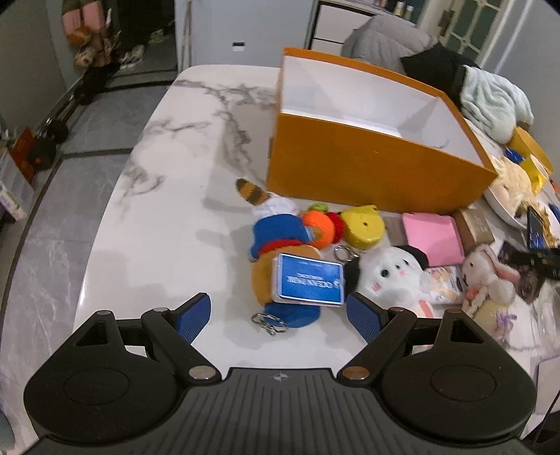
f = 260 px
If you set the rigid orange cardboard box near x=368, y=168 next to the blue card case near x=308, y=282 on a table, which would be smaller? -> blue card case
For the knitted plush doll, the stationary target, which direction must the fluffy white plush be moved horizontally in the image? -> left
Toward the blue card case near x=308, y=282 in the image: is the rigid orange cardboard box near x=368, y=168 moved up or down? -> down
In the wrist camera image, does the knitted plush doll need to be moved right or left to be at the rigid orange cardboard box near x=368, y=168? -> right
What is the camera-frame offset (left/right, up/down, forward/back) of the fluffy white plush near x=389, y=277 relative to the blue card case near x=308, y=282? Report lengths in centimetres. Count left and up and forward as positive. -> [-6.7, 0.0, 0.8]
If the robot picked up the knitted plush doll and carried it over to the rigid orange cardboard box near x=368, y=168, would it move up or down in the image? -> up
